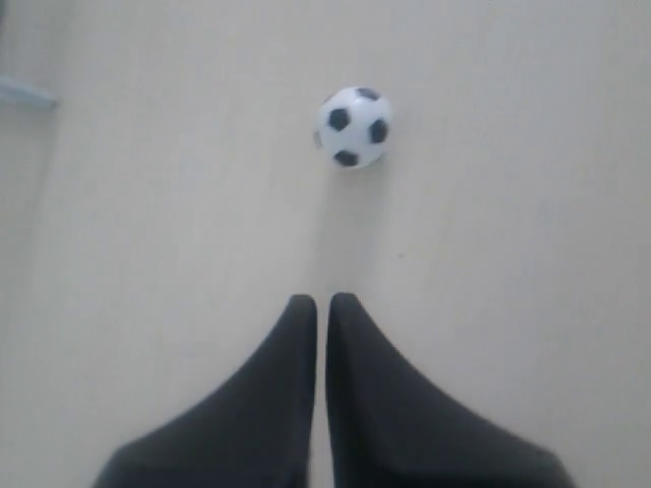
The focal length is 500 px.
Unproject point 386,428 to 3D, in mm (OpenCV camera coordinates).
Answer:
(8, 25, 62)

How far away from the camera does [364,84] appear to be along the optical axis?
240 millimetres

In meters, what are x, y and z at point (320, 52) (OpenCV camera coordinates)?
(-0.001, -0.085, 0.252)

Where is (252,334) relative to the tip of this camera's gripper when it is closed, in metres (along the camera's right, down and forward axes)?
(-0.038, 0.027, 0.141)

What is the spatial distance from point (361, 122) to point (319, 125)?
0.019m

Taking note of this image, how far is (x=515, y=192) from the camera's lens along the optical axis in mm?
207

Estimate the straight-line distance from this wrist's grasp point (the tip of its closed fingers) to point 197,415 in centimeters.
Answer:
5.7

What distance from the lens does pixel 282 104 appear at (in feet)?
0.853

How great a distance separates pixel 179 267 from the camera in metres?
0.285

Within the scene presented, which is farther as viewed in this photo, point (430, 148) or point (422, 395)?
point (430, 148)

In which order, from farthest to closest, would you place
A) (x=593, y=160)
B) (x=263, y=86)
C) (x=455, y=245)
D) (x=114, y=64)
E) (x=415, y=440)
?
(x=114, y=64) > (x=263, y=86) > (x=455, y=245) > (x=593, y=160) > (x=415, y=440)

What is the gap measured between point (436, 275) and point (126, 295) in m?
0.189

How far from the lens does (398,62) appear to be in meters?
0.233

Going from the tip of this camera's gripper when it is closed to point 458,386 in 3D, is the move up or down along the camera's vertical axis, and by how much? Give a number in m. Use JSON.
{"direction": "down", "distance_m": 0.039}

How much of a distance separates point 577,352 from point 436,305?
56 mm

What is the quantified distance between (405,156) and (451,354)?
90 mm

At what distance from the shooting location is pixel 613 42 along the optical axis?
19.5 cm

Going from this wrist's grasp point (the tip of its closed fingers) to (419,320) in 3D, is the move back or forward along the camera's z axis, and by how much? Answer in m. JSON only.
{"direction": "forward", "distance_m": 0.103}

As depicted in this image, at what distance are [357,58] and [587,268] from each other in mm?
138

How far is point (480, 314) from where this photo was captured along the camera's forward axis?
21.1 cm

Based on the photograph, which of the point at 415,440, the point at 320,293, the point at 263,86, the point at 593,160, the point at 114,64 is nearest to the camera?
the point at 415,440

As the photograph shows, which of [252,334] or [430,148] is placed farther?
[252,334]

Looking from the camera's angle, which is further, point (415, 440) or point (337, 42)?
point (337, 42)

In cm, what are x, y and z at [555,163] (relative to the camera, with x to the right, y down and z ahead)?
(9.3, -2.3, 20.2)

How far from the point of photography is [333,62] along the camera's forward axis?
0.814 feet

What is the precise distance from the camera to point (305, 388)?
0.075 meters

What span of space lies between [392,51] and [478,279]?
111 mm
